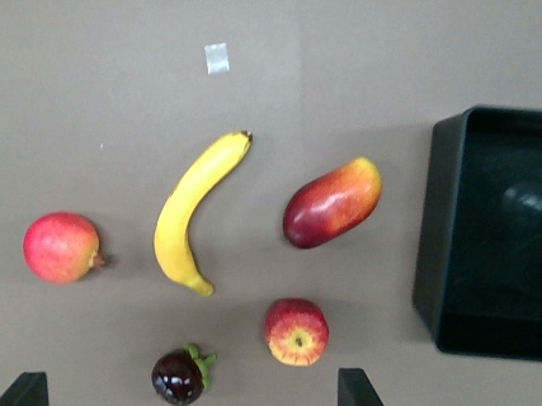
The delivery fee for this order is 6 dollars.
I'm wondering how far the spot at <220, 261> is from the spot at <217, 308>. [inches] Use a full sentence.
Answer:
Going straight from the spot at <217, 308> to the spot at <220, 261> covers 2.2 inches.
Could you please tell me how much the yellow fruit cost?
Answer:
I'm sorry, but the photo doesn't show what it cost, so I can't tell.
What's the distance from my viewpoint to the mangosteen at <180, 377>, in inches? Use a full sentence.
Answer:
The mangosteen at <180, 377> lies at roughly 20.9 inches from the camera.
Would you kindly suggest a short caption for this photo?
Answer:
An assortment of fruit laid out on a plain grey surface beside a dark bin.
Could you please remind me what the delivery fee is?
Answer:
The delivery fee is 6 dollars.
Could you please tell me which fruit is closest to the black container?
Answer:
The red and yellow mango-like fruit is the one closest to the black container.
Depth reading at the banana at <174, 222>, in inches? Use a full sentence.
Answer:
The camera sees the banana at <174, 222> at a depth of 20.6 inches.
